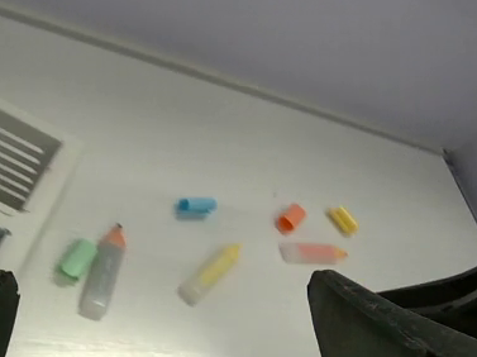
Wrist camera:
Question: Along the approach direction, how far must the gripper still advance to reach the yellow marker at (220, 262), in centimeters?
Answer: 22.9

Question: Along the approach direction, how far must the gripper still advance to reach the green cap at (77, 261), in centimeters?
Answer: 18.1

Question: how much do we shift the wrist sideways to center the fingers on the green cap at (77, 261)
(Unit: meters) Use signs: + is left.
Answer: +0.089

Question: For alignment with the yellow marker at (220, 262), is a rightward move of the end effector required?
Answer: Yep.

